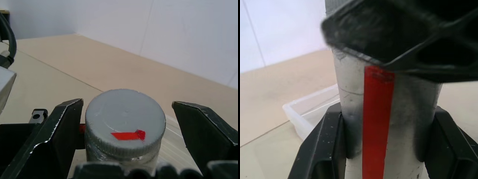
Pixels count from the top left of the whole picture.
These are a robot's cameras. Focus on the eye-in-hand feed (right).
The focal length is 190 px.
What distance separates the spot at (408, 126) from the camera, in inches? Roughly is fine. 3
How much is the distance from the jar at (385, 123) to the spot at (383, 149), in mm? 13
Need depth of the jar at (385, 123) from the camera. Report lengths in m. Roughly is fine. 0.07
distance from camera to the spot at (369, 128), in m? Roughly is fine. 0.07
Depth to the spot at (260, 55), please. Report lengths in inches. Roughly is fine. 25
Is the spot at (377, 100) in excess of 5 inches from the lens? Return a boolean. false
